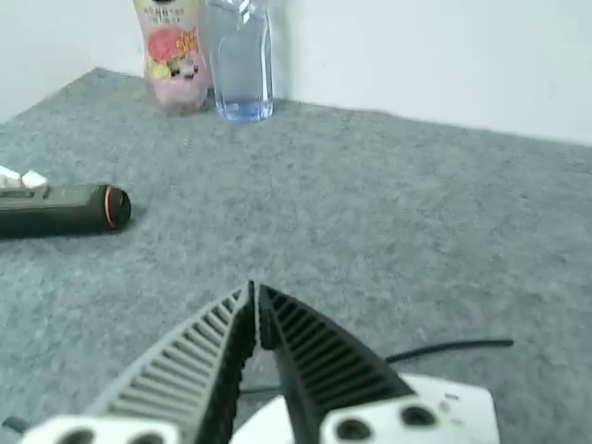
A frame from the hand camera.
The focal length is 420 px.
Operator: What's the z-distance of the point at (x=479, y=321) from the camera, in cm?
Robot: 27.6
Operator: how far is the point at (x=570, y=343) from the point at (x=166, y=356) in real life
(Unit: cm)
Robot: 27.3
Operator: From the point at (x=426, y=425), how far is the point at (x=479, y=321), in cm?
Robot: 22.8
Operator: Which is closer to where the photo was taken from, the point at (x=570, y=343) or the point at (x=426, y=425)?
Robot: point at (x=426, y=425)
Operator: Does the point at (x=166, y=356) appear closer to the camera than the point at (x=552, y=376) in this picture?
Robot: yes
